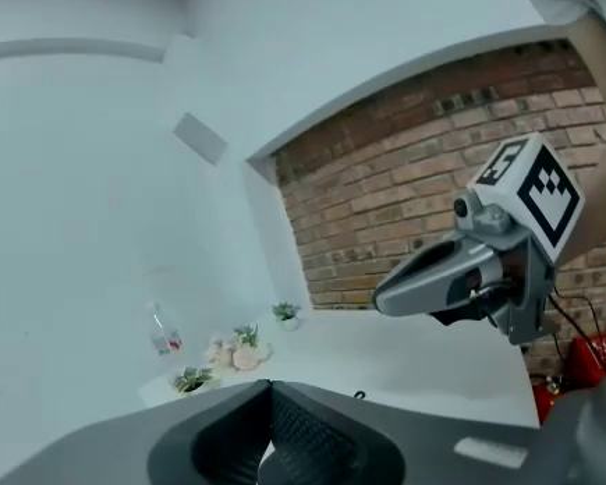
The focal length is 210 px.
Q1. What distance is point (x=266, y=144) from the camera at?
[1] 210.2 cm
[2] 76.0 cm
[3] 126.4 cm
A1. 2

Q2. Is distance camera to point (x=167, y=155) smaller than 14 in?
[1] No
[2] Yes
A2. 1

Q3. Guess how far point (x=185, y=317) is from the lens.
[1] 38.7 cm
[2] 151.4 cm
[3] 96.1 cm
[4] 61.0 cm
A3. 4

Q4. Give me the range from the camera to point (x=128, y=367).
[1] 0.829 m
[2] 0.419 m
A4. 2

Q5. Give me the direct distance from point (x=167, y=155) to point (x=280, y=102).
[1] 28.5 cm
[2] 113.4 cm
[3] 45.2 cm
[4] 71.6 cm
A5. 3

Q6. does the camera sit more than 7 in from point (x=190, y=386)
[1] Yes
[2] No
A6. 1

